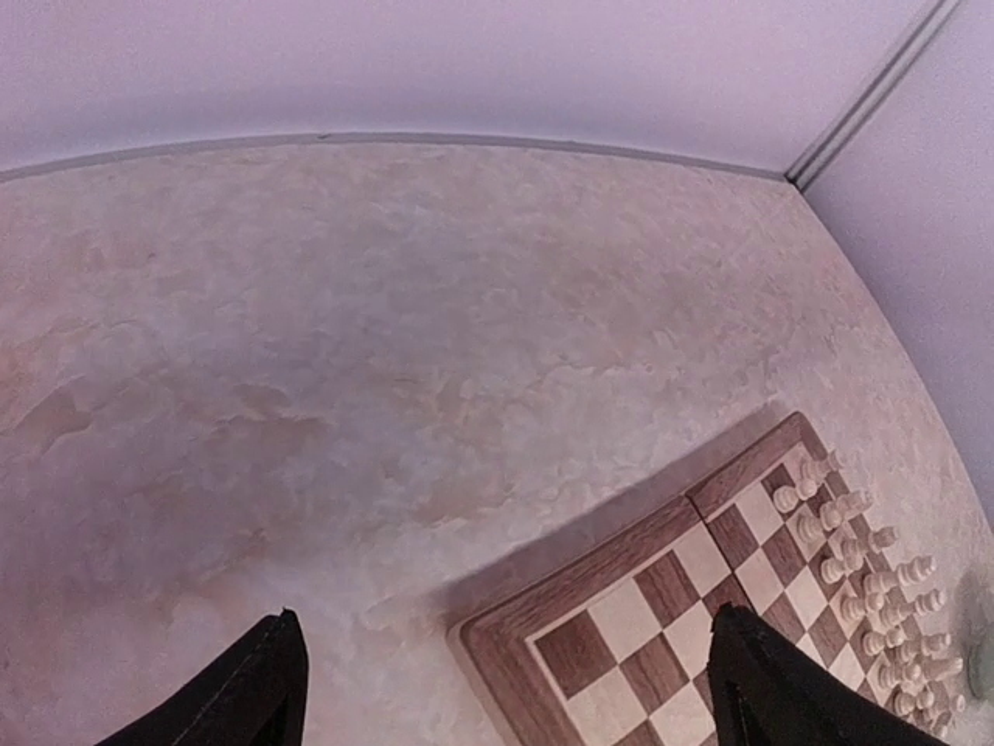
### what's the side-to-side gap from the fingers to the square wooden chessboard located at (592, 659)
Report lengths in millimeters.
right: 40

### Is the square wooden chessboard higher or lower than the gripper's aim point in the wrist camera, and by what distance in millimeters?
down: 122

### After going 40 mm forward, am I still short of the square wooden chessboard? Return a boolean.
True

